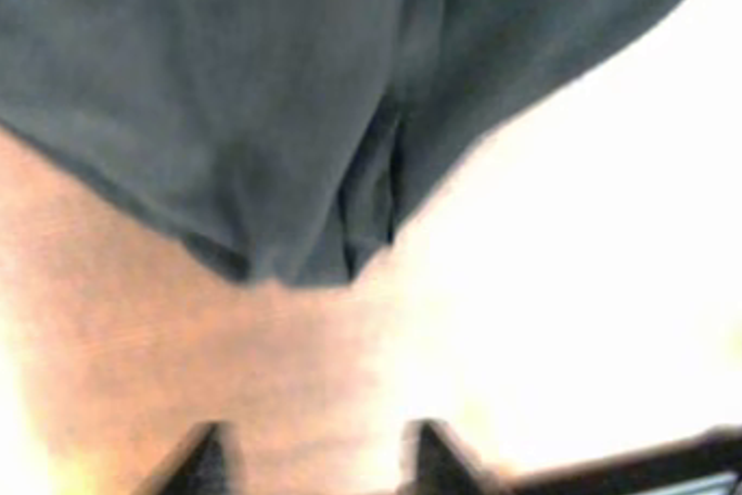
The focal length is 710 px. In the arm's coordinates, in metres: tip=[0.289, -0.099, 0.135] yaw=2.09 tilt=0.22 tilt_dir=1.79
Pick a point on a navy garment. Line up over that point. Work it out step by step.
Navy garment: pixel (250, 3)
Going straight down, the gripper lands at: (228, 87)
Error right in the image ≈ 0.008 m
Error up in the image ≈ 0.026 m
Image right, in the arm's axes = (cos(yaw), sin(yaw)) = (cos(2.09), sin(2.09)) = (-0.496, 0.868)
Image up, in the arm's axes = (-sin(yaw), cos(yaw)) = (-0.868, -0.496)
Move = error right × image right + error up × image up = 0.008 × (-0.496, 0.868) + 0.026 × (-0.868, -0.496) = (-0.027, -0.006) m
Goal = tip + move = (0.289, -0.099) + (-0.027, -0.006) = (0.262, -0.105) m
Distance to move = √((-0.027)² + (-0.006)²) = 0.028 m
Lined up already (within 0.02 m)? 0.028 ≥ 0.02, so no
